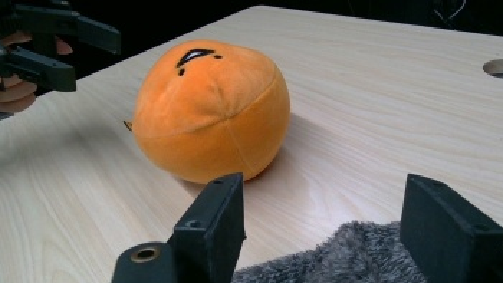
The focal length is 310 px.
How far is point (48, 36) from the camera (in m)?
0.299
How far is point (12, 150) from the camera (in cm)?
38.3
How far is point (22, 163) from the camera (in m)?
0.356
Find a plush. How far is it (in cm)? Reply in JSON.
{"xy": [209, 122], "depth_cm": 20.3}
